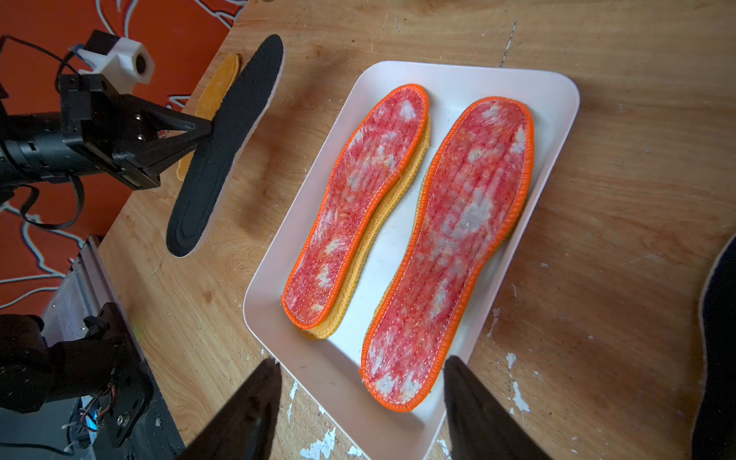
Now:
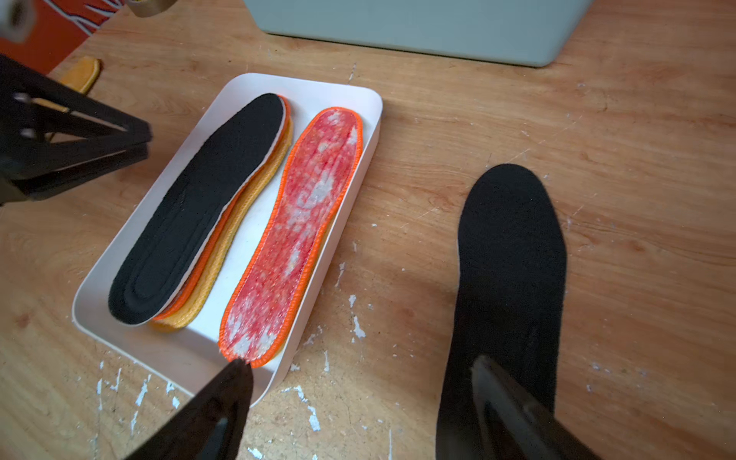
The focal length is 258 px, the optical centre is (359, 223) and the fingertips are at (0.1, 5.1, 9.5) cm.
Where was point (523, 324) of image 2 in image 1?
out of view
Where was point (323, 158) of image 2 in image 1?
[475, 171]
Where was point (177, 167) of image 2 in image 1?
[315, 176]
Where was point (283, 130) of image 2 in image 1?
[420, 130]
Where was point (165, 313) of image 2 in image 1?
[311, 325]
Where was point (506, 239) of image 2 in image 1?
out of view
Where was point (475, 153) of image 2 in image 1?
out of view
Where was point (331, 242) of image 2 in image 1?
[490, 288]
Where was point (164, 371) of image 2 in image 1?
[314, 392]
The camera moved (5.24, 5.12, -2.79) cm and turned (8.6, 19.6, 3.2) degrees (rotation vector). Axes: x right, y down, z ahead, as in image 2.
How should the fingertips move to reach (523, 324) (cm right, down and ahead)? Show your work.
Same point in image 1: out of view, so can't triangulate
Depth ≈ 18.7 cm
Right of the camera ≈ 11.9 cm
Down from the camera ≈ 6.8 cm
Offset = (right, down, depth) − fingertips = (11.9, 6.8, 18.7) − (0.1, 5.1, 9.5) = (11.8, 1.7, 9.2) cm
Is that point where the fingertips would close? no
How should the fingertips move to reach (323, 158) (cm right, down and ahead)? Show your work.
Same point in image 1: (475, 171)
Lens distortion: small
With the camera's turn undone = (475, 171) rotated by (-8.6, -19.6, -3.2) degrees = (377, 210)
Shift in x = 377 − 323 = 54 px
Pixels from centre = 377 − 359 = 18 px
Depth = (focal length × move right − pixels from centre × move ahead) ÷ shift = (258 × 5.24 − 18 × (-2.79)) ÷ 54 = (1351.92 − (-50.22)) ÷ 54 = 1402.14 ÷ 54 = 26.0 cm
Right of the camera ≈ -3.7 cm
Down from the camera ≈ -6.1 cm
Offset = (right, down, depth) − fingertips = (-3.7, -6.1, 26.0) − (0.1, 5.1, 9.5) = (-3.8, -11.2, 16.5) cm
Is that point where the fingertips would close? no
